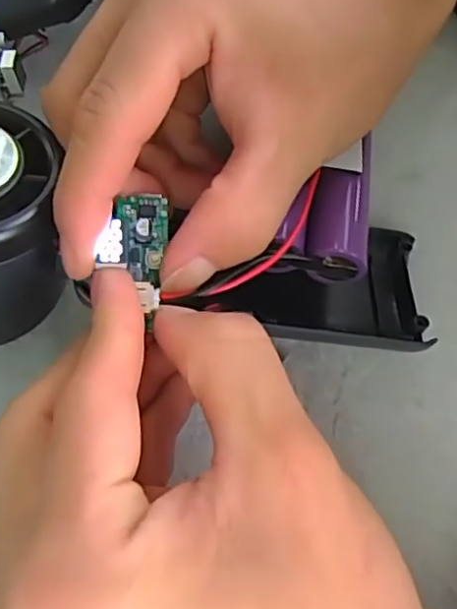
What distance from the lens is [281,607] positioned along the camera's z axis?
0.371 ft

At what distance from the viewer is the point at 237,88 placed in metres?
0.151

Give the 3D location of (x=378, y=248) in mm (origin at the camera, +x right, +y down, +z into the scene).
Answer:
(50, -20, 208)

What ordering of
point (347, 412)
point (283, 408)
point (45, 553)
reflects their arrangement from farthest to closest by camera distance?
1. point (347, 412)
2. point (283, 408)
3. point (45, 553)

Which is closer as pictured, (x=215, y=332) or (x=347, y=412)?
(x=215, y=332)

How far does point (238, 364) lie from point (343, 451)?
0.080 meters

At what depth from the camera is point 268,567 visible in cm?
11.5

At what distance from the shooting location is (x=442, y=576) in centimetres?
19.2

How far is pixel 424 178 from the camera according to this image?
0.219 metres

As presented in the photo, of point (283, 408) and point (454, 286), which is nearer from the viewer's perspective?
point (283, 408)

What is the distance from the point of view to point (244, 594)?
112 mm

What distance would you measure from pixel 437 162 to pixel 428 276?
0.044 meters

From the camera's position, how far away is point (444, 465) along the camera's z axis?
0.650 feet

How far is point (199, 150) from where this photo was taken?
201 mm

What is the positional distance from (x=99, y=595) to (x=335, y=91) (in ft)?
0.410

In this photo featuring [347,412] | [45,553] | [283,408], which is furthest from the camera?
[347,412]

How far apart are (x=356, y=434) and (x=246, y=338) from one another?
80 mm

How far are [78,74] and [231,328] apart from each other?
0.260 feet

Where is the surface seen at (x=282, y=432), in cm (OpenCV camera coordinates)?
(1.1, 2.5, 12.9)

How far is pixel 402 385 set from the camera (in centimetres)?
20.4

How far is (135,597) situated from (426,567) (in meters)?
0.115

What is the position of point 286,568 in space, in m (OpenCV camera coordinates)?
(0.010, 0.045, 0.116)

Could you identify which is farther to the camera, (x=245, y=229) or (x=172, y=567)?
(x=245, y=229)
